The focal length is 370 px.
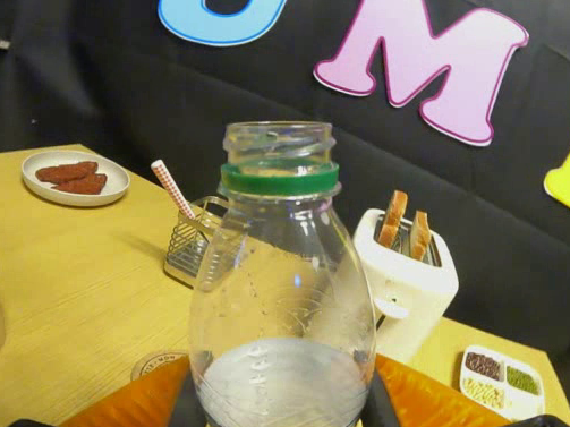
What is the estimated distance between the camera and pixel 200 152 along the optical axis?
0.71 m

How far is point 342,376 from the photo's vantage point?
0.10 meters

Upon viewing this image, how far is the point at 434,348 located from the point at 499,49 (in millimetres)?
596

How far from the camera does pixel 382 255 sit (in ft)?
1.12

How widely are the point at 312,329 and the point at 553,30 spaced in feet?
2.55

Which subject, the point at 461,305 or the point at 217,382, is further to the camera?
the point at 461,305

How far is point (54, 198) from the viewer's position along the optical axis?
535 millimetres

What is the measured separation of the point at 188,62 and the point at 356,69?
1.092ft

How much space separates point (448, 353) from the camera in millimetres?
478

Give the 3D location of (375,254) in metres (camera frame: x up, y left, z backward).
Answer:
(-0.045, -0.086, -0.344)

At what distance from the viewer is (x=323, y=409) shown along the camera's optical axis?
0.10 metres

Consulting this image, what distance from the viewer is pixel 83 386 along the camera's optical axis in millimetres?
252

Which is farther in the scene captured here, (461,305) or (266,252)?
(461,305)

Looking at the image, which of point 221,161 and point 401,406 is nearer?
point 401,406

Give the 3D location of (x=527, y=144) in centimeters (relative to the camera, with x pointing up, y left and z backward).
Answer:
(14.2, -44.2, -56.3)

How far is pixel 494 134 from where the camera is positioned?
574mm

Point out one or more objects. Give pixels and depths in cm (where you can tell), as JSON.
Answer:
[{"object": "light wooden table", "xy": [60, 326], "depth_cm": 31.4}, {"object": "striped straw", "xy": [170, 185]}, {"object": "clear plastic bottle", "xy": [283, 315]}, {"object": "round disc", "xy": [151, 365]}]

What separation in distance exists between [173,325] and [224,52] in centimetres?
56.5
